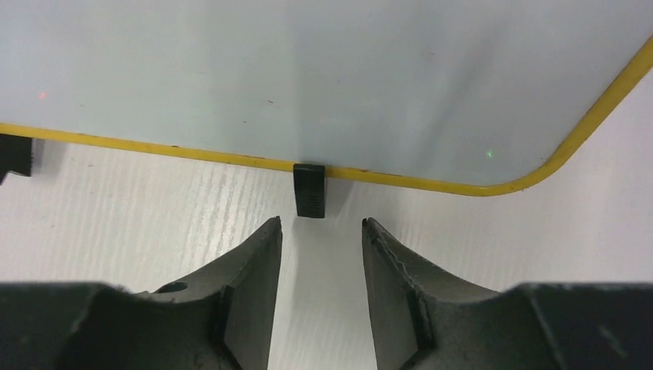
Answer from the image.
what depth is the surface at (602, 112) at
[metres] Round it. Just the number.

0.10

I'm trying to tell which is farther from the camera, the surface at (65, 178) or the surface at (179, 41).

surface at (65, 178)

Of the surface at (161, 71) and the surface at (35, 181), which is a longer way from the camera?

surface at (35, 181)

